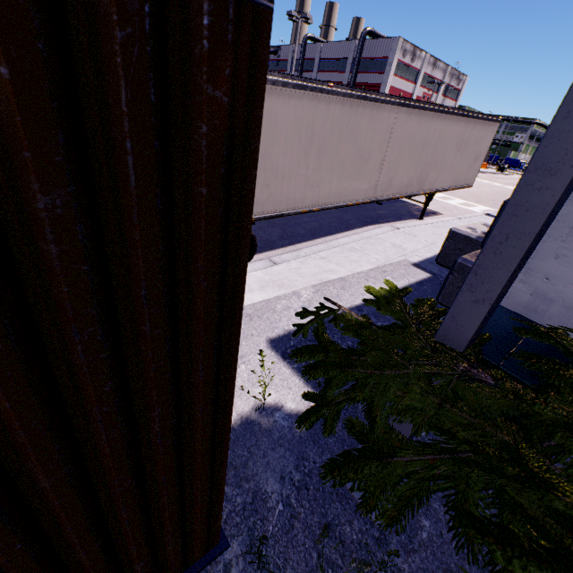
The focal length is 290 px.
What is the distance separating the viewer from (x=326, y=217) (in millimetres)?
10648

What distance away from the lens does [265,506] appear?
2.39 meters

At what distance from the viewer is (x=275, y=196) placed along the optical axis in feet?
21.9

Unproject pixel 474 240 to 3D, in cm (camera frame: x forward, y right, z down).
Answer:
(653, 430, -105)

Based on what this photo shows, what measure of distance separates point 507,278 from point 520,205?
36cm

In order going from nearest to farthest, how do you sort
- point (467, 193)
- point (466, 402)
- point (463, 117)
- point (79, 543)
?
point (79, 543)
point (466, 402)
point (463, 117)
point (467, 193)

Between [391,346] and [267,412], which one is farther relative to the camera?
[267,412]

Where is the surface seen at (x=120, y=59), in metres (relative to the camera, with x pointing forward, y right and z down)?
(0.53, -0.31, -0.42)

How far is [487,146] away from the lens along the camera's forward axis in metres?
12.4

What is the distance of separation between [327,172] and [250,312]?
461cm

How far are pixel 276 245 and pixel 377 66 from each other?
167 feet

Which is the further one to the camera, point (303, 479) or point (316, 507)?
point (303, 479)

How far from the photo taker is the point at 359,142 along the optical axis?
296 inches

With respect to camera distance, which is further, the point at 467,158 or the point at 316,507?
the point at 467,158

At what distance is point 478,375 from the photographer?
153 cm

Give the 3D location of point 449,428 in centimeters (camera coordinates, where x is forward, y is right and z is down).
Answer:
(135, 77, 67)

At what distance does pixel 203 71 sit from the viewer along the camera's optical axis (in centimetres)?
62

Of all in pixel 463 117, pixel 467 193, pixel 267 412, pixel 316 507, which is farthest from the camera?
pixel 467 193

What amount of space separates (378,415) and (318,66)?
65602 millimetres

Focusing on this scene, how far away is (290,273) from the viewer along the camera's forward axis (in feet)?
20.0

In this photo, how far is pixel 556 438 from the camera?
4.02 ft

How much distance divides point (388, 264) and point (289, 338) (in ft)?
13.4

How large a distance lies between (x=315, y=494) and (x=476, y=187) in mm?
33161
